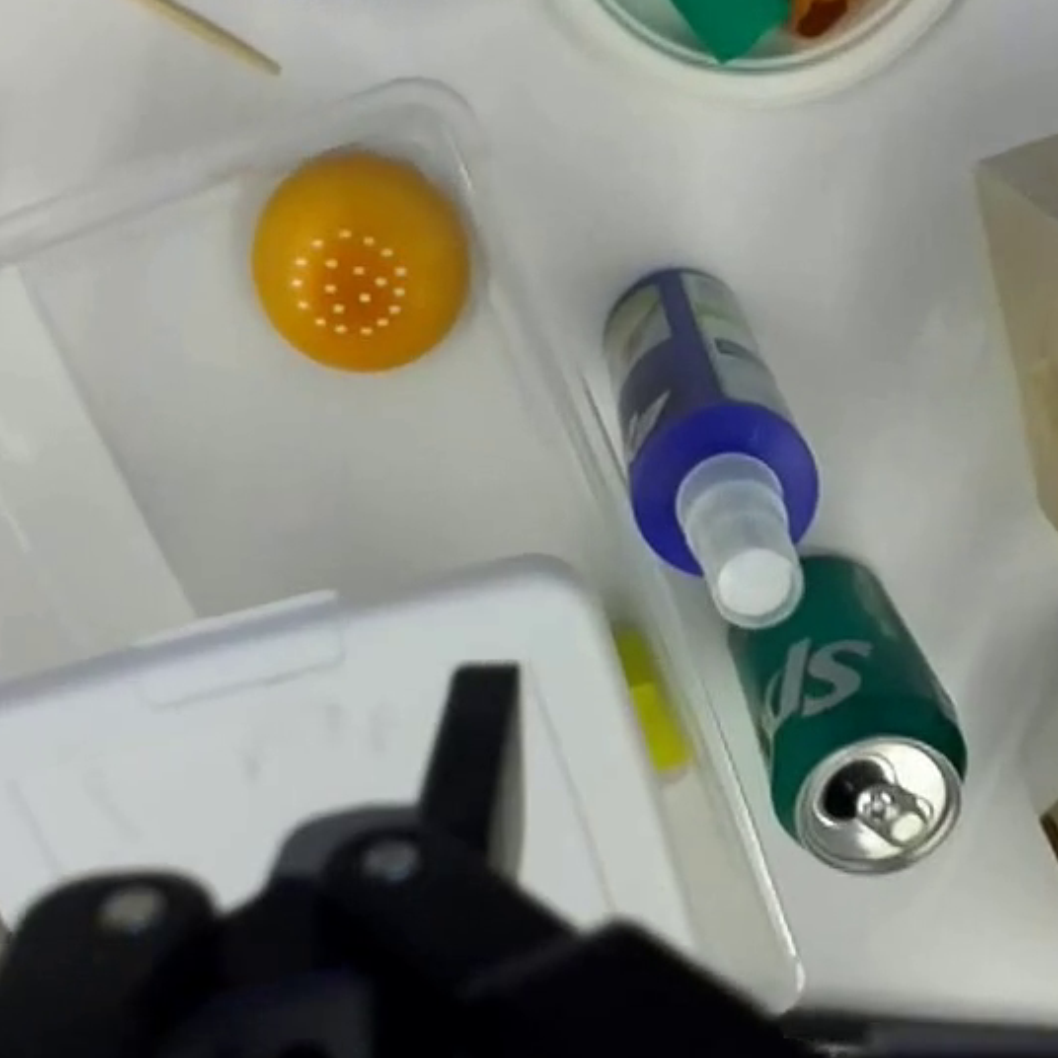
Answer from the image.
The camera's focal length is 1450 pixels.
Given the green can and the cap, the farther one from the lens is the green can.
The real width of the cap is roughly 2.4 cm.
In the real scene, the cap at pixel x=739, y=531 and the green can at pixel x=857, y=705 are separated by 13.0 cm, point to point.
